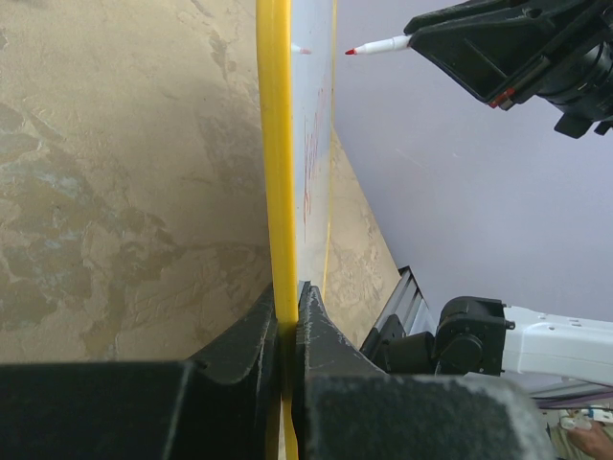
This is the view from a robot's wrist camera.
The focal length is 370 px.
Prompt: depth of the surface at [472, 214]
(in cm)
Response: around 67.2 centimetres

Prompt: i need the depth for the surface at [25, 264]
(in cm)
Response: around 18.0 centimetres

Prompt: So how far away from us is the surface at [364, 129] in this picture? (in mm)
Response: around 706 millimetres

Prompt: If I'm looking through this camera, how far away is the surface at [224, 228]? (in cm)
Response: around 31.9 centimetres

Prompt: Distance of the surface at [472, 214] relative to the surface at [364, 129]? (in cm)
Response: around 25.2 centimetres

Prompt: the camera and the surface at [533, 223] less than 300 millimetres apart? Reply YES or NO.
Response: NO

